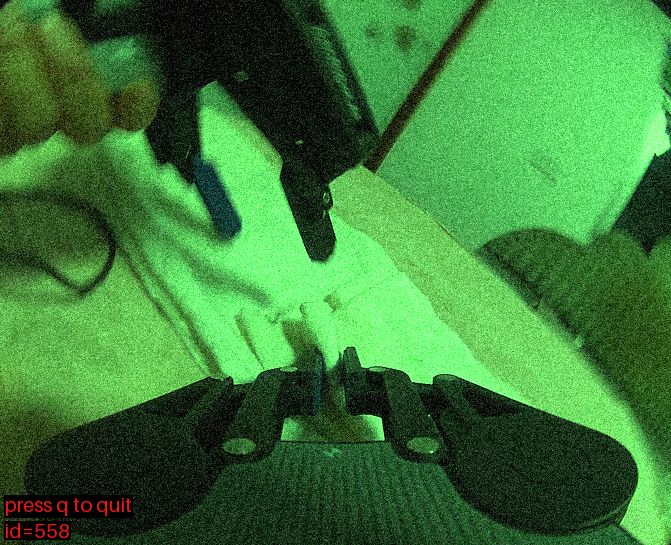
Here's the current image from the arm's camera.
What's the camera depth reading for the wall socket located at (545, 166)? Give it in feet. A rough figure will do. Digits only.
4

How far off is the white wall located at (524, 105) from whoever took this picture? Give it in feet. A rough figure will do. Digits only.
4

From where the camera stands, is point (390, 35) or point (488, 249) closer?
point (390, 35)

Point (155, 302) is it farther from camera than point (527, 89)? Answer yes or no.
no

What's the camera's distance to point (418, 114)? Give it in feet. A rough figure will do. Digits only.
5

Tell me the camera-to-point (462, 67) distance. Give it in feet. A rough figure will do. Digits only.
4

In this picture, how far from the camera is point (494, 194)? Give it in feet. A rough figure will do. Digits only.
5

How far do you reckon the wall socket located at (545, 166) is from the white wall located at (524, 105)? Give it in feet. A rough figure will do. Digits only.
1

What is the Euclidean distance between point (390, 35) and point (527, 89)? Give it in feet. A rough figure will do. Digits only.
3

